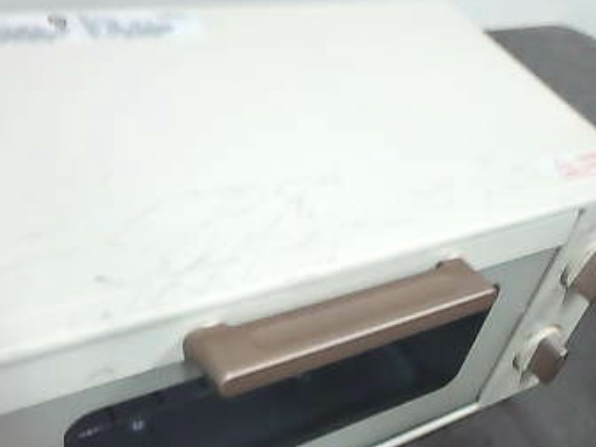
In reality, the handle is 25 mm wide.
